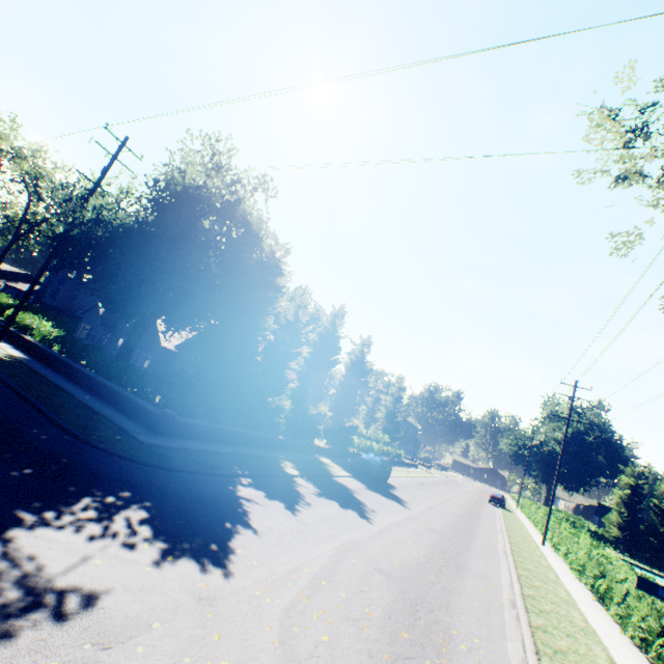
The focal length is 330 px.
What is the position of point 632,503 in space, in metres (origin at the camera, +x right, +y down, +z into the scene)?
(40.65, 23.24, 44.94)

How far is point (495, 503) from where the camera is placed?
41.9m

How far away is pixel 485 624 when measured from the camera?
761 centimetres

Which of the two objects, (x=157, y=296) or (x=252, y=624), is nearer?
(x=252, y=624)

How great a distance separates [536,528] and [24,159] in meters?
61.5

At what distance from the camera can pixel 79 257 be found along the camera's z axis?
1838 centimetres

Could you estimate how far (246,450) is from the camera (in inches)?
616

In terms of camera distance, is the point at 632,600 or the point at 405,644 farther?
the point at 632,600

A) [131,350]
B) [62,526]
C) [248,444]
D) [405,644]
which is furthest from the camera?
[131,350]

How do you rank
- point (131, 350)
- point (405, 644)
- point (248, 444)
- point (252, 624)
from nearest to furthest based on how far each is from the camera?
point (252, 624), point (405, 644), point (248, 444), point (131, 350)

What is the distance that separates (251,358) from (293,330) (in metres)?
3.91

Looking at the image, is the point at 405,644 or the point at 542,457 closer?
the point at 405,644

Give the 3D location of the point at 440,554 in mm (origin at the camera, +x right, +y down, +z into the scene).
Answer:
(3791, 7782, 11609)

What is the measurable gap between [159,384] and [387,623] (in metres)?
12.6

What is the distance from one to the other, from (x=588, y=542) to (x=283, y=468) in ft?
57.5

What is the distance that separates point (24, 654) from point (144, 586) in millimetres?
1556

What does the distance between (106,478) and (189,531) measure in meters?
2.47

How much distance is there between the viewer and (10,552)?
4254 mm

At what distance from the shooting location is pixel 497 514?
32.9 m

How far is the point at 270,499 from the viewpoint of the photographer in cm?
1037

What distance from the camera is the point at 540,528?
94.6 feet

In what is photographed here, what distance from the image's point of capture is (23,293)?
151ft

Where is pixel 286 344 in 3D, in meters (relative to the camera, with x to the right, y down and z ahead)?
(-2.62, 0.75, 19.27)
